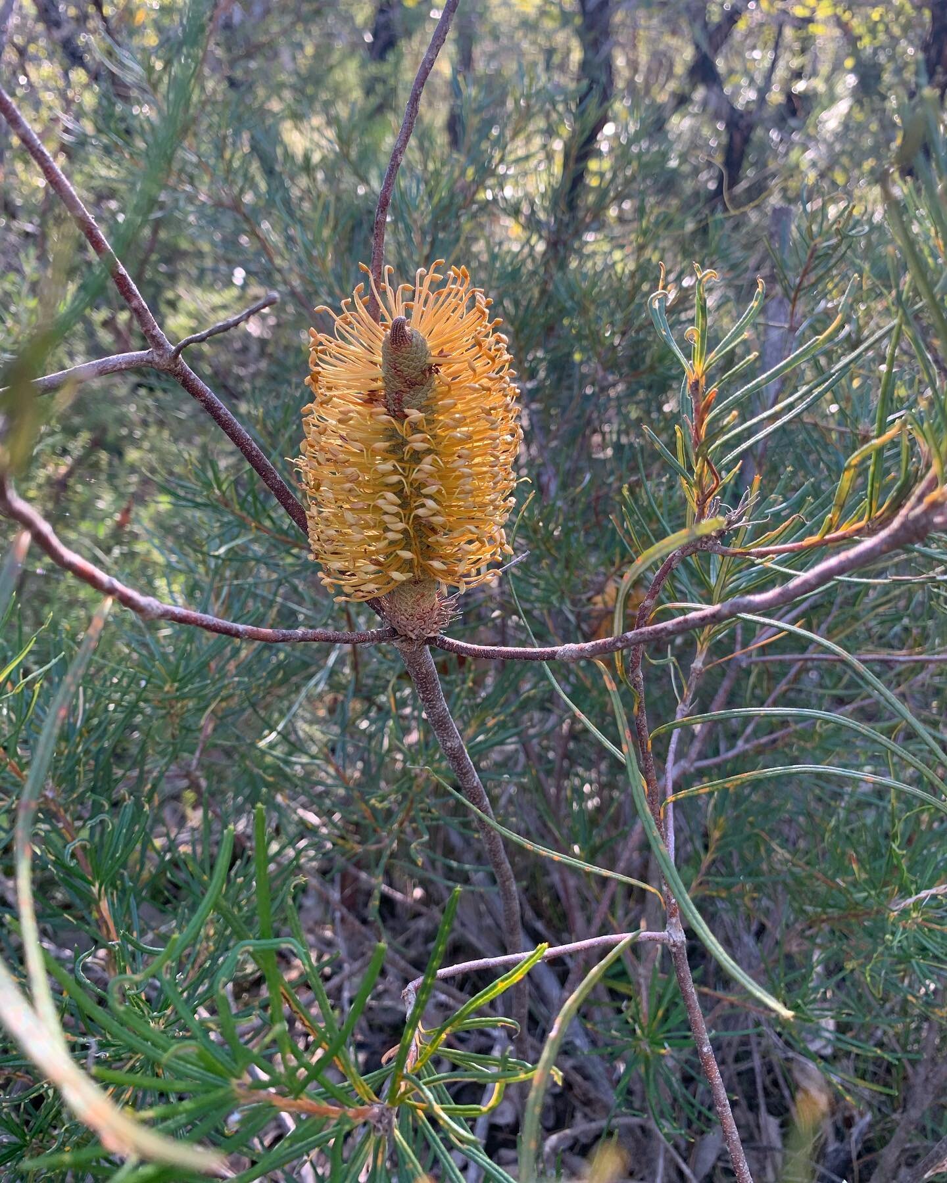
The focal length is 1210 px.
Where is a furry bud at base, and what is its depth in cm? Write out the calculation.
Location: (418, 609)
Endpoints: (381, 604), (452, 613)
Apparent span = √((452 - 381)² + (613 - 604)²) = 72 px
True span ≈ 2.8 cm
Distance = focal length × true span / apparent span = 1210 × 2.8 / 72 = 47.1 cm
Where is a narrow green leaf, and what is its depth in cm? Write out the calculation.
Location: (673, 869)
Endpoints: (599, 665), (781, 1017)
Apparent span = √((781 - 599)² + (1017 - 665)²) = 396 px
True span ≈ 12.4 cm
Distance = focal length × true span / apparent span = 1210 × 12.4 / 396 = 37.9 cm
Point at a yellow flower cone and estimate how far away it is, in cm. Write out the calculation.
Location: (410, 446)
Endpoints: (399, 624), (424, 272)
Apparent span = √((424 - 399)² + (624 - 272)²) = 353 px
True span ≈ 14.0 cm
Distance = focal length × true span / apparent span = 1210 × 14.0 / 353 = 48.0 cm
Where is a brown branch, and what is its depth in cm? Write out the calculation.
Location: (473, 795)
Endpoints: (412, 643), (522, 1036)
Apparent span = √((522 - 412)² + (1036 - 643)²) = 408 px
True span ≈ 17.8 cm
Distance = focal length × true span / apparent span = 1210 × 17.8 / 408 = 52.8 cm
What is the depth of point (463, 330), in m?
0.489
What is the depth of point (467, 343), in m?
0.493
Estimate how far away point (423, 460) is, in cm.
47.0
